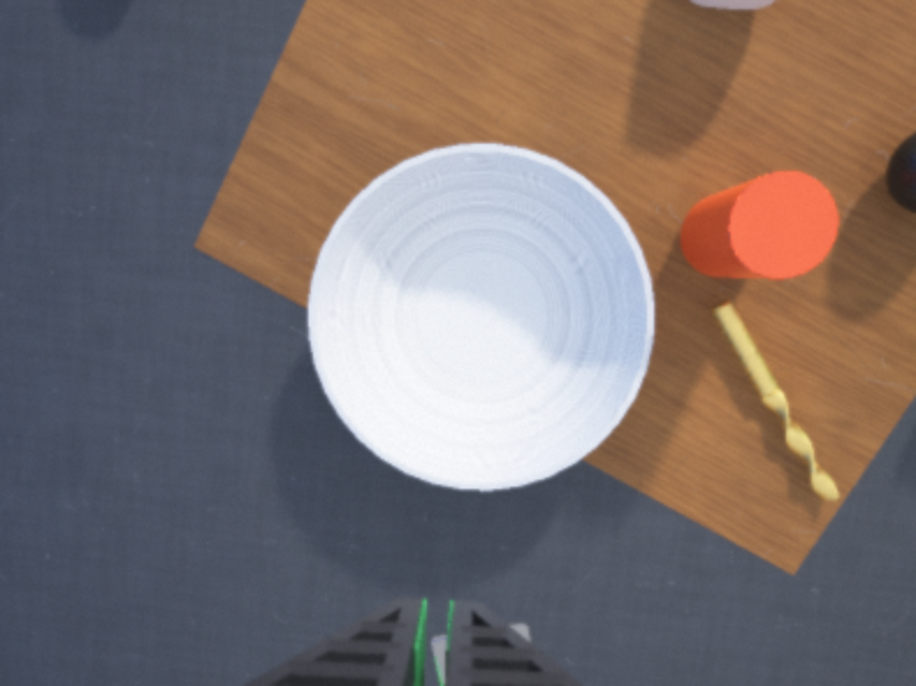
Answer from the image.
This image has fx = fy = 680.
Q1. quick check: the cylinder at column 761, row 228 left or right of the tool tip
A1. right

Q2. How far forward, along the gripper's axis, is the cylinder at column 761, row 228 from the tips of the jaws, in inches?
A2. about 5.8 in

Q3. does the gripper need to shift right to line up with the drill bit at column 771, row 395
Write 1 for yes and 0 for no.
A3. 1

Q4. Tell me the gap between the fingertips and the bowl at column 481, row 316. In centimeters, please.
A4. about 23.0 cm

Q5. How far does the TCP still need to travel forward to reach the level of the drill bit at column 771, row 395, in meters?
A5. about 0.213 m

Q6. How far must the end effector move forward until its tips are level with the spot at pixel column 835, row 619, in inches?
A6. about 8.7 in

